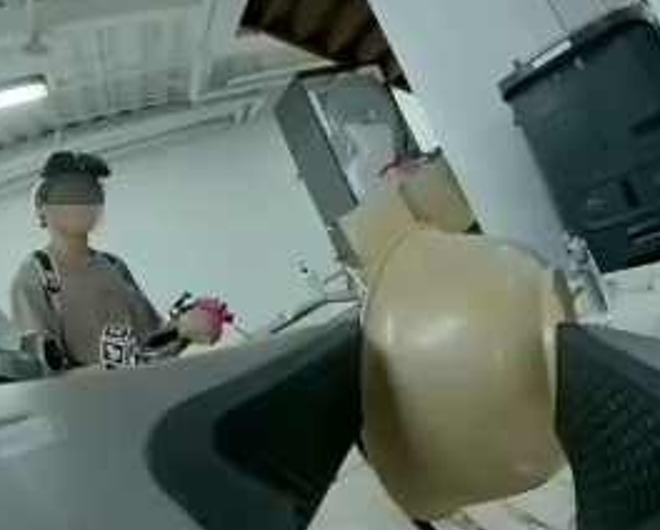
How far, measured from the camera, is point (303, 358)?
89 millimetres

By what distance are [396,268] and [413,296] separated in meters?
0.011

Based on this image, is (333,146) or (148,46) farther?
(148,46)

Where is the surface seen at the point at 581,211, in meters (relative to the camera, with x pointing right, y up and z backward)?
(0.731, 0.124, -0.951)

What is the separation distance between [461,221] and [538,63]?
595mm

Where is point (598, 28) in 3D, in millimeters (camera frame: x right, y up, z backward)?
(649, 570, -644)

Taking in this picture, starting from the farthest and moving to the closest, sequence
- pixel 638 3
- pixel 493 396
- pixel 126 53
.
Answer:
pixel 126 53 → pixel 638 3 → pixel 493 396

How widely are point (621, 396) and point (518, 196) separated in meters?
1.321

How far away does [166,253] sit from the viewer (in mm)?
3508

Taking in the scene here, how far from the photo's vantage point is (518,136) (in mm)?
1260

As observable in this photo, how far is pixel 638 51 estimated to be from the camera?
62.0 cm

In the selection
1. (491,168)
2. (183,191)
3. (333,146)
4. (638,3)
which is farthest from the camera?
(183,191)

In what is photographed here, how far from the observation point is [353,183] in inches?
76.53

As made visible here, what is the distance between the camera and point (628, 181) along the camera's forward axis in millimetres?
788

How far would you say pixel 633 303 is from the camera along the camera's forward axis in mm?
547

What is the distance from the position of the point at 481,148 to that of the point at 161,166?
318.6 cm

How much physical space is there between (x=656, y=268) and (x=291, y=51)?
322.7cm

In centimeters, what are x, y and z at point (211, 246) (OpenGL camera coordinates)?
(-107.4, 14.2, -363.3)

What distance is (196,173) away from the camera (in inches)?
143.53

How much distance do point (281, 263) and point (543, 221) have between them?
2.862m

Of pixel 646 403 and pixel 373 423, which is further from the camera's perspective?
pixel 373 423

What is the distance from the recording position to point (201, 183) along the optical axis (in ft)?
11.981

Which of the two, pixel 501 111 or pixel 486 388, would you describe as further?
pixel 501 111
